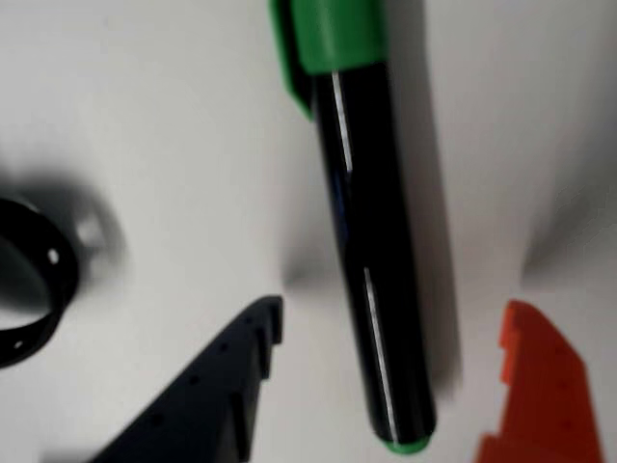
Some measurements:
From the lens, the spot at pixel column 232, row 210 is about 11.2 cm away.
From the lens, the spot at pixel column 118, row 107 is about 10.6 cm away.
The real-world distance between the spot at pixel column 81, row 183 and the spot at pixel column 584, row 115 is approximately 6.5 cm.
From the lens, the spot at pixel column 595, row 195 is about 10.6 cm away.
The photo places the spot at pixel column 584, row 115 at a depth of 10.0 cm.
From the lens, the spot at pixel column 81, row 183 is about 11.2 cm away.
Seen from the camera, the spot at pixel column 470, row 65 lies at a depth of 9.9 cm.
